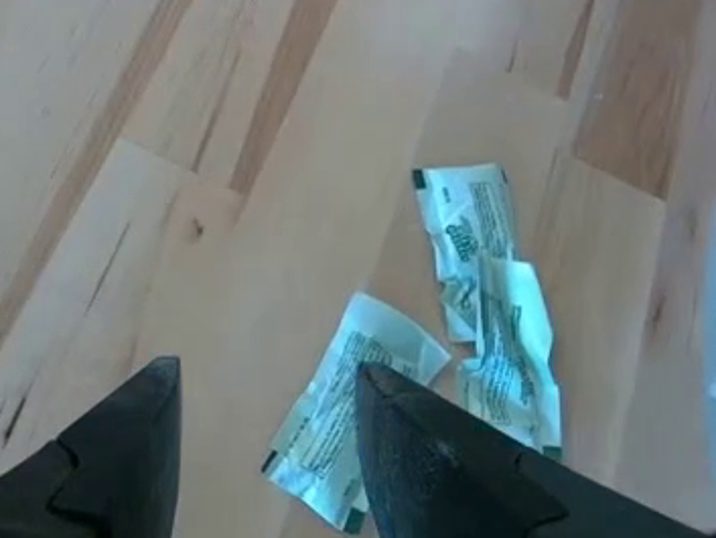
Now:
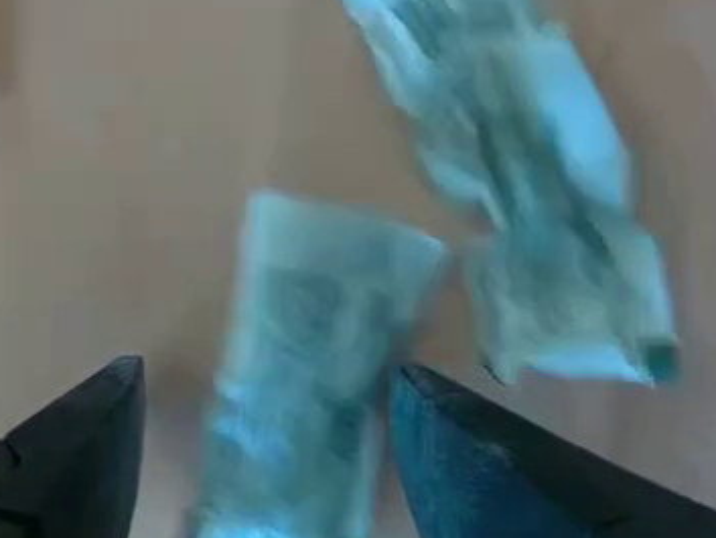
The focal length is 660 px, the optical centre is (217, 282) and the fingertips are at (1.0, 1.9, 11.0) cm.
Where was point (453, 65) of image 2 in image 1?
[472, 267]
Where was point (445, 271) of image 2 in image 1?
[447, 371]
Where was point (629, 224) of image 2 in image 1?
[547, 378]
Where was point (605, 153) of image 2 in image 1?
[542, 335]
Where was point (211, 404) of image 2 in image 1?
[301, 395]
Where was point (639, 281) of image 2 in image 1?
[547, 411]
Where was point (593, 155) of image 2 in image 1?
[535, 334]
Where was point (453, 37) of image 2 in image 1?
[475, 252]
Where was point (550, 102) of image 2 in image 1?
[518, 298]
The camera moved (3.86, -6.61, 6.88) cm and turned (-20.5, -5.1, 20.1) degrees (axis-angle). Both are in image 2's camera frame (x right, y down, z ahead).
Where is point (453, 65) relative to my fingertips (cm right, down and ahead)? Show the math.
Match in image 1: (472, 267)
Lens distortion: small
Without the rotation = (472, 267) rotated by (20.5, 5.1, -20.1) degrees = (504, -99)
Disparity in y = -99 - 65 = -164 px
Pixels from centre = -99 - 282 = -381 px
Depth = (focal length · move down - pixels from centre · move ahead) / disparity = (660 · (-6.61) - (-381) · 6.88) / (-164) = (-4362.6 - (-2621.28)) / (-164) = -1741.32 / (-164) = 10.6 cm
Right of the camera = (x - centre x) · depth / focal length = (453 - 217) · 10.6 / 660 = 3.8 cm
Down from the camera = (y - centre y) · depth / focal length = (65 - 282) · 10.6 / 660 = -3.5 cm
Offset = (right, down, depth) - fingertips = (3.8, -3.5, 10.6) - (1.0, 1.9, 11.0) = (2.8, -5.4, -0.4) cm
If I closed now, would that point be between the fingertips? no
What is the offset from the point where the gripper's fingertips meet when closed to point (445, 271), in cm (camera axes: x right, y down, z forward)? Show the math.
Match in image 1: (447, 371)
Lens distortion: small
Without the rotation = (447, 371) rotated by (20.5, 5.1, -20.1) degrees = (500, 32)
Disparity in y = 32 - 271 = -239 px
Pixels from centre = 32 - 282 = -250 px
Depth = (focal length · move down - pixels from centre · move ahead) / disparity = (660 · (-6.61) - (-250) · 6.88) / (-239) = (-4362.6 - (-1720)) / (-239) = -2642.6 / (-239) = 11.1 cm
Right of the camera = (x - centre x) · depth / focal length = (445 - 217) · 11.1 / 660 = 3.8 cm
Down from the camera = (y - centre y) · depth / focal length = (271 - 282) · 11.1 / 660 = -0.2 cm
Offset = (right, down, depth) - fingertips = (3.8, -0.2, 11.1) - (1.0, 1.9, 11.0) = (2.8, -2.1, 0.1) cm
If I closed now, would that point be between the fingertips? no
